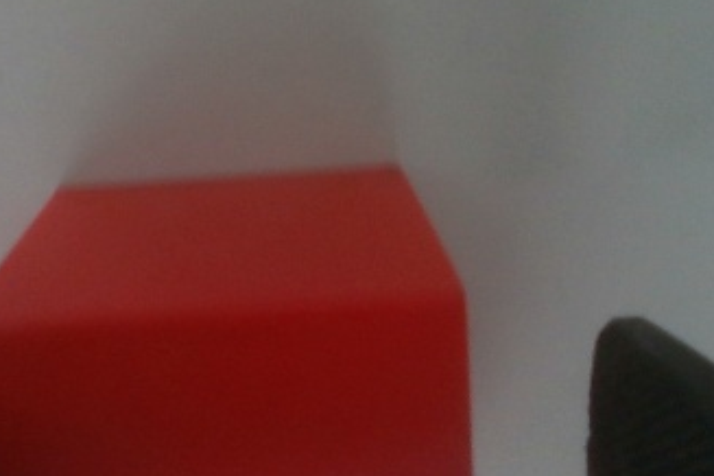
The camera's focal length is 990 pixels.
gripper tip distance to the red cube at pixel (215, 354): 2.4cm
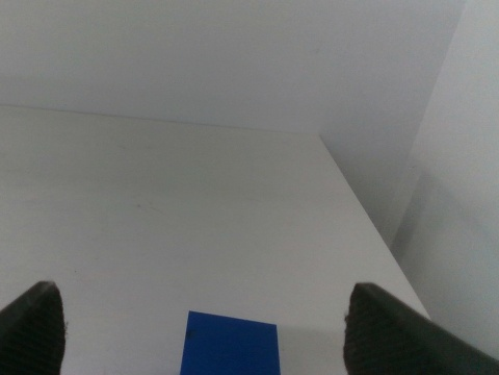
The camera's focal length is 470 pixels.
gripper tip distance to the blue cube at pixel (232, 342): 14.4cm
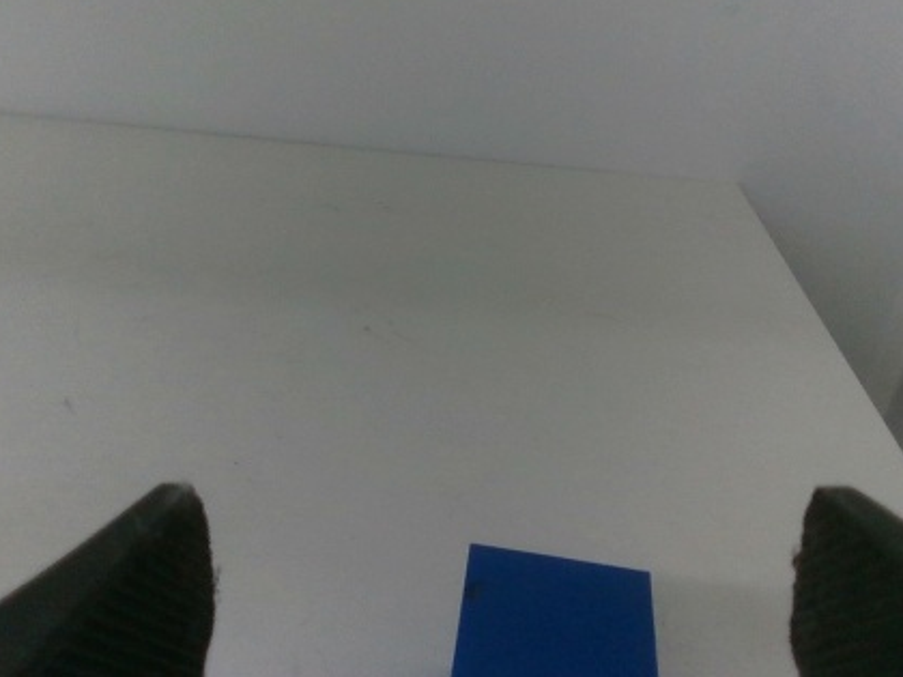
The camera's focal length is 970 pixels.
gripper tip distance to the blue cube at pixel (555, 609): 14.5cm
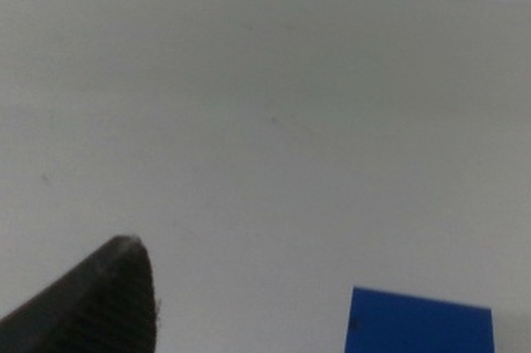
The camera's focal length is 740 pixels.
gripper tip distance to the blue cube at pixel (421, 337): 14.8cm
